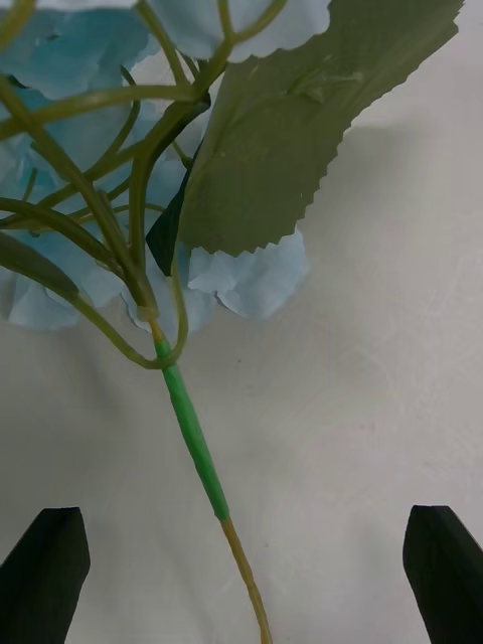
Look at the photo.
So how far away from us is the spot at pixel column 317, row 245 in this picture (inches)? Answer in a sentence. I'd say 5.5 in.
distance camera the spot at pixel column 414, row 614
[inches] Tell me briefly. Around 5.6 in.
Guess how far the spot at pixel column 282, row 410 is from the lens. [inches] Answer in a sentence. I'd say 5.5 in.
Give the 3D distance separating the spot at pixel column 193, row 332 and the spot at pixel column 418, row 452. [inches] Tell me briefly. Roughly 3.6 in in a straight line.
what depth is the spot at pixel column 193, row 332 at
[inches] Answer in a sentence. The spot at pixel column 193, row 332 sits about 5.5 in away.
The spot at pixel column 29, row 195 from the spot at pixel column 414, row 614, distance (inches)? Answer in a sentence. They're about 7.9 in apart.
